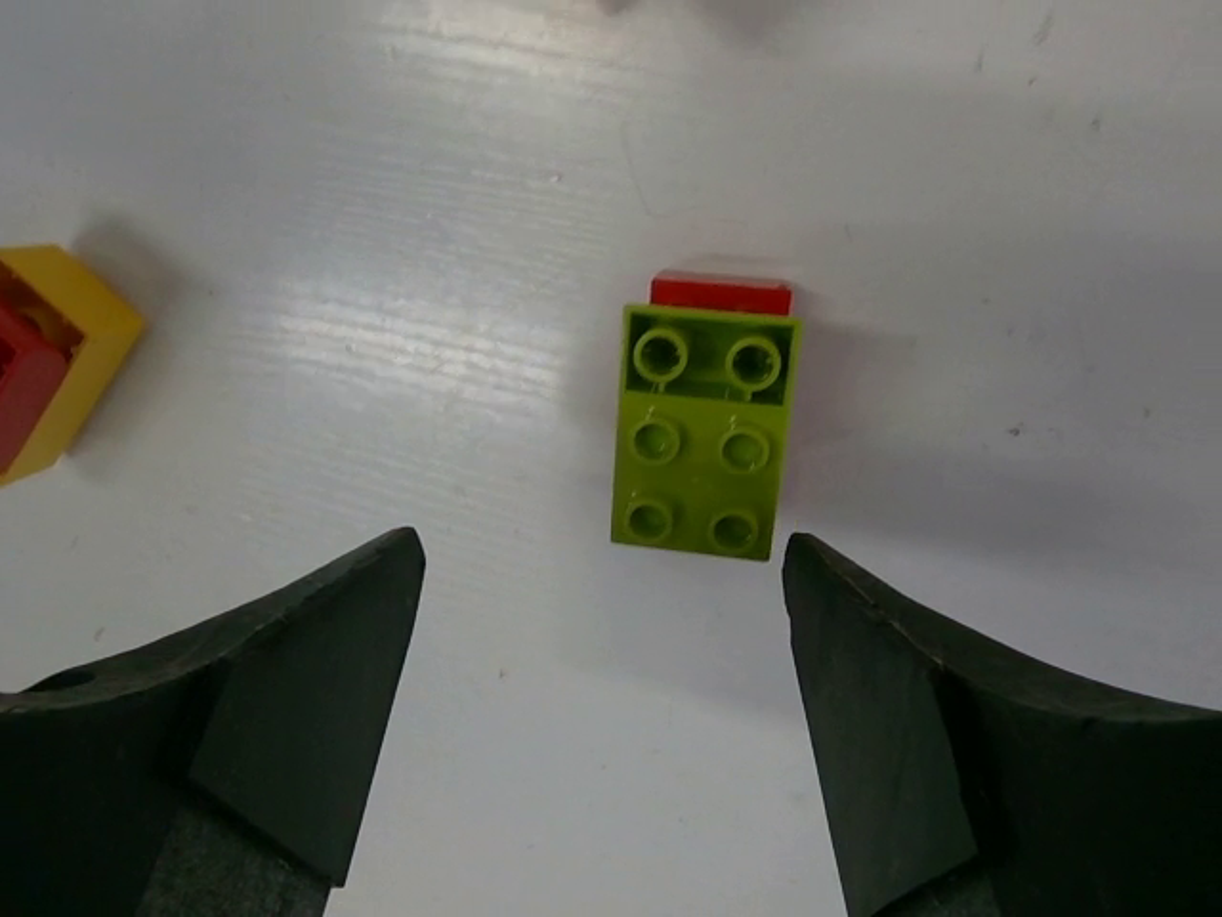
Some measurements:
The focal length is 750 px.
The real width of the lime green lego seen at (707, 377) is roughly 3.2 centimeters.
End to end, the lime green lego seen at (707, 377) spans about 4.8 centimeters.
The lime green lego seen at (707, 377) and the red lego seen at (684, 291) sit about 3.1 centimeters from each other.
